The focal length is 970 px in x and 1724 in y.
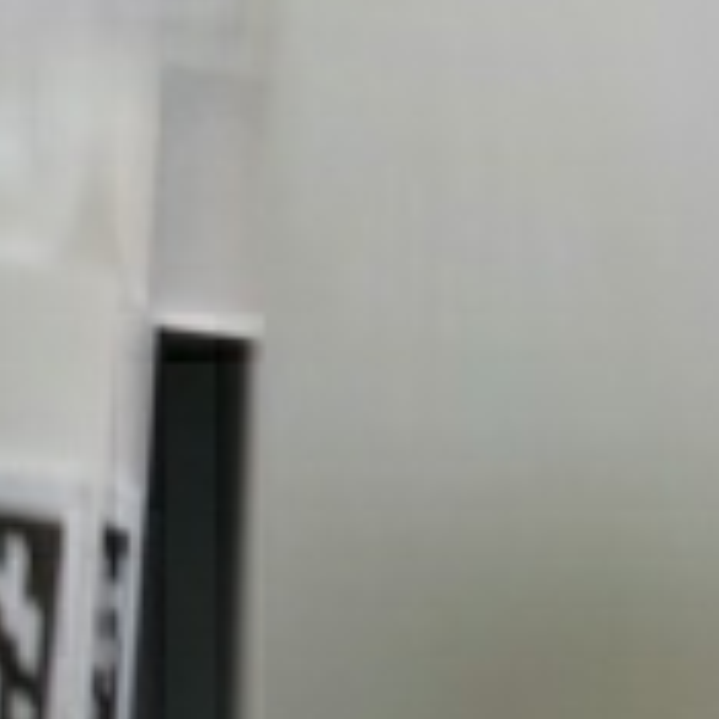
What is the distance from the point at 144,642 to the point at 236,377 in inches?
1.46

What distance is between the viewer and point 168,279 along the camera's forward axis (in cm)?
17.7

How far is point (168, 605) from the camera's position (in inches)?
7.85

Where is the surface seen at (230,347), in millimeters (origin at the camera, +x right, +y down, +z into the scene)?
(-24, -1, 190)

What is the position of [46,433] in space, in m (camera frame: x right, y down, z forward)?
(-0.043, 0.006, 0.140)

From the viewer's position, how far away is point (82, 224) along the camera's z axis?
149 mm

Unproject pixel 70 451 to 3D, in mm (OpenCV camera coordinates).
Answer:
(-40, 7, 140)

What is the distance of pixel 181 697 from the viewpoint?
20.2 cm

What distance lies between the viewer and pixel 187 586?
19.9cm

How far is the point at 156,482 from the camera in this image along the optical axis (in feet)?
0.641

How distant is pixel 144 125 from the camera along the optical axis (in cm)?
15.6

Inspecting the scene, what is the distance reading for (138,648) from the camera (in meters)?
0.201

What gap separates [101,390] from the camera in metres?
0.141
